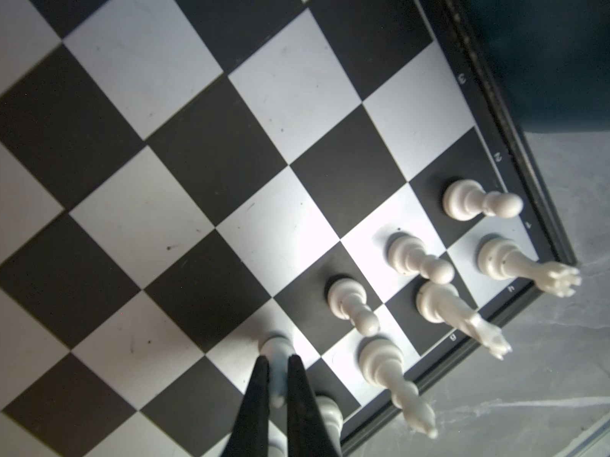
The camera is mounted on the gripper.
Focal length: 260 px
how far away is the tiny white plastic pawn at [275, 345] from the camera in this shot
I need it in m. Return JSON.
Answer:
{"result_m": 0.10}
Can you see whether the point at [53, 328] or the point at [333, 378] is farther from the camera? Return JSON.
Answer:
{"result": "point at [333, 378]"}
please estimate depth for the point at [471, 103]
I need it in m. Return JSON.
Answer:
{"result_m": 0.11}
